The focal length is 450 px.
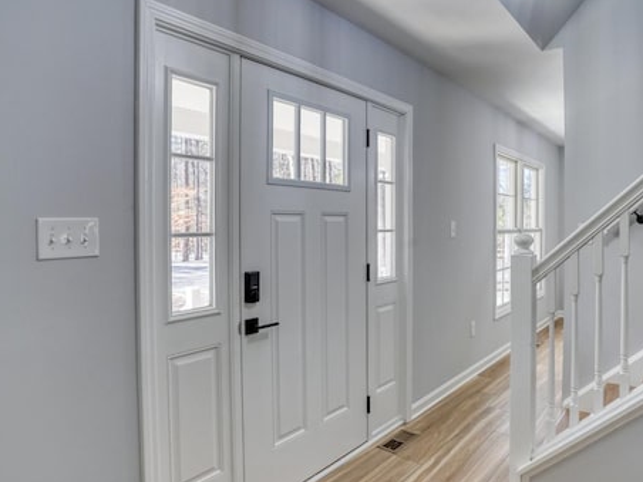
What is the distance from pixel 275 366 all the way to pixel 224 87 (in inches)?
49.2

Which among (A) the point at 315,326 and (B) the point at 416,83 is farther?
(B) the point at 416,83

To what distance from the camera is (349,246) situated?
8.21ft

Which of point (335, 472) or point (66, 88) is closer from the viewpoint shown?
point (66, 88)

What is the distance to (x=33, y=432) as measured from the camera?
142 cm

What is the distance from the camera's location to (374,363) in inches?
106

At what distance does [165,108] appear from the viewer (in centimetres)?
172

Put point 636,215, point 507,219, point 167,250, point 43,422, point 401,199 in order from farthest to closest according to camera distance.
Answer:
point 507,219
point 401,199
point 636,215
point 167,250
point 43,422

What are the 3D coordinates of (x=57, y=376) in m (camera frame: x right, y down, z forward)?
(-0.80, 0.41, 1.47)

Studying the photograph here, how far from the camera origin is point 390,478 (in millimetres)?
2286

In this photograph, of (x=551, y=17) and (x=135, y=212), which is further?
(x=551, y=17)

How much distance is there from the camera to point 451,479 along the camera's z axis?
2237 millimetres

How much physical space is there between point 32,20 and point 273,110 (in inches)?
36.4

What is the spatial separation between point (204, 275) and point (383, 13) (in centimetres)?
163

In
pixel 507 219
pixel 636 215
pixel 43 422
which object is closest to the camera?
pixel 43 422

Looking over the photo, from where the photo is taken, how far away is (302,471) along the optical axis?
7.42ft

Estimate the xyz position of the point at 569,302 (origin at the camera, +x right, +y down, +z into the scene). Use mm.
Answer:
(1155, 285, 1964)

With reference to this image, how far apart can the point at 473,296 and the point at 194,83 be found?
9.50 ft

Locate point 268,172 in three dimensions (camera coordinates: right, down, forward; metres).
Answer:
(-0.23, -0.31, 2.07)

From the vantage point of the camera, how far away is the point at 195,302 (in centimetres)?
184

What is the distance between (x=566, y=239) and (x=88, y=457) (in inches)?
73.5

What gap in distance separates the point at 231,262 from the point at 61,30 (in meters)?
0.96

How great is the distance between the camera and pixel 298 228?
7.28 feet
